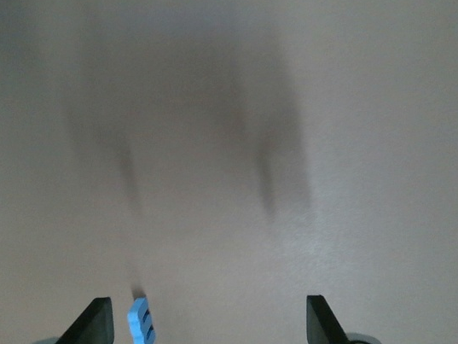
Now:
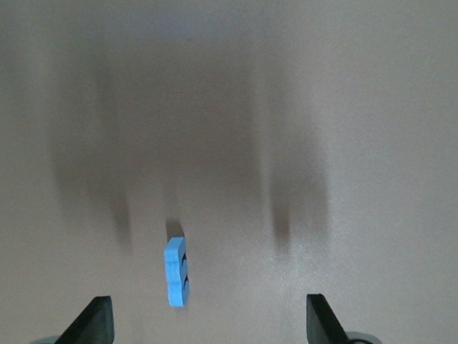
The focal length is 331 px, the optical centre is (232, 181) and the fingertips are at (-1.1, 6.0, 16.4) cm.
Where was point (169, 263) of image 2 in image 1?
[132, 323]
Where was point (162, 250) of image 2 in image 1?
[127, 312]
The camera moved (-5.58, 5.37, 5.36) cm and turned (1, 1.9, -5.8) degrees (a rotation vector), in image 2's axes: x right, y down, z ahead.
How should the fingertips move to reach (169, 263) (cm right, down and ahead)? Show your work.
Match in image 1: (132, 323)
Lens distortion: small
Without the rotation = (132, 323) rotated by (-1, -1.9, 5.8) degrees = (105, 320)
Shift in x = 105 - 169 = -64 px
Pixels from centre = 105 - 232 = -127 px
Depth = (focal length * move right - pixels from centre * move ahead) / shift = (331 * (-5.58) - (-127) * 5.36) / (-64) = (-1846.98 - (-680.72)) / (-64) = -1166.26 / (-64) = 18.2 cm
Right of the camera = (x - centre x) * depth / focal length = (169 - 232) * 18.2 / 331 = -3.5 cm
Down from the camera = (y - centre y) * depth / focal length = (263 - 181) * 18.2 / 331 = 4.5 cm
From the fingertips = (right, down, depth) - fingertips = (-3.5, 4.5, 18.2) - (-1.1, 6.0, 16.4) = (-2.4, -1.5, 1.8) cm
Between the fingers? no
